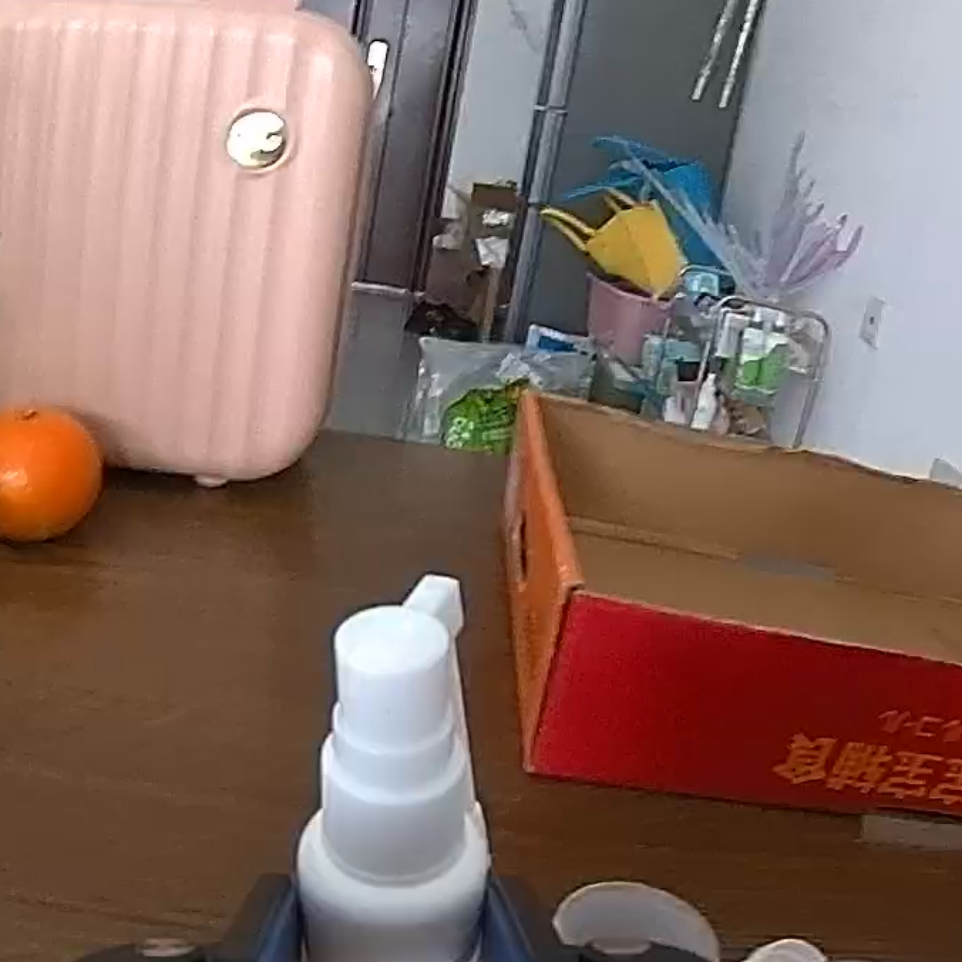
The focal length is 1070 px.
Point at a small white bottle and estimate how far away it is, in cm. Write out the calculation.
Pixel: (390, 871)
Edges: (297, 858), (486, 842)
Size in the image = √((486 − 297)² + (858 − 842)²) = 190 px
True size ≈ 2.5 cm
Distance = focal length × true size / size in the image = 1070 × 2.5 / 190 = 14.1 cm
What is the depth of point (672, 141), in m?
2.708
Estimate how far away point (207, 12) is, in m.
0.396
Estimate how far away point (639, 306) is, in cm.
245.6
